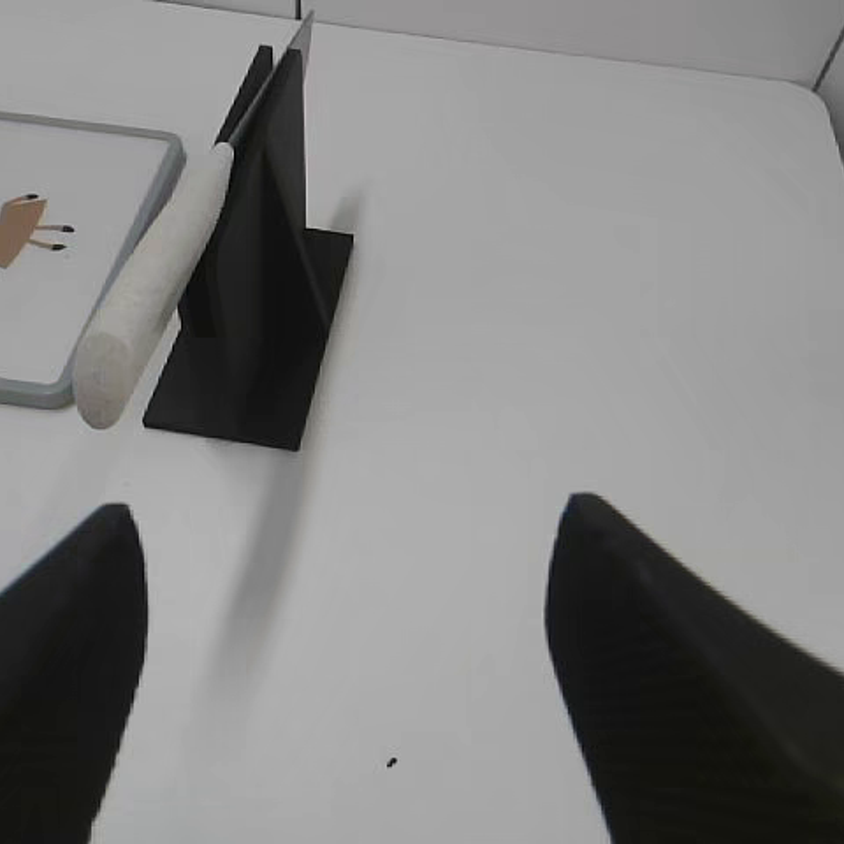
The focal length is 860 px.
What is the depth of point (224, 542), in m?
0.385
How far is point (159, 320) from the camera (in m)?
0.275
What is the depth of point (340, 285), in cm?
48.4
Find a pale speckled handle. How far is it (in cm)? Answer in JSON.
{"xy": [125, 329], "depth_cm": 26.1}
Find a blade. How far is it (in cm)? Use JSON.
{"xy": [301, 43], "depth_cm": 44.9}
